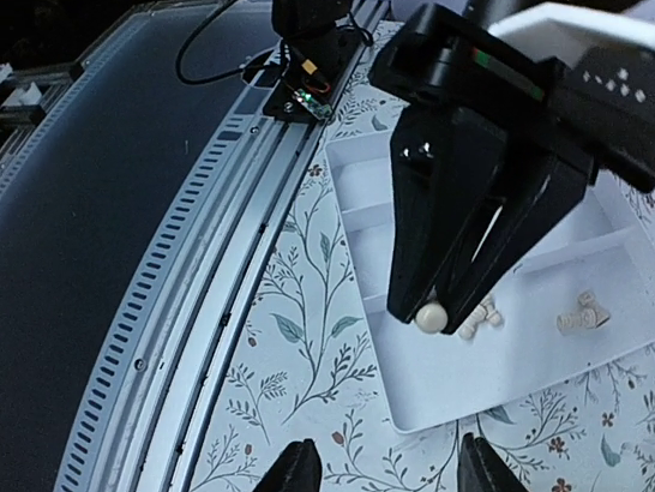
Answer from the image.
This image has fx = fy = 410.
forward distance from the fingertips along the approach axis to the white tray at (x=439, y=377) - 17 cm
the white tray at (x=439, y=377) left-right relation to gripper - Right
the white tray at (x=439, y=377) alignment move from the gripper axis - Right by 4 cm / down by 13 cm
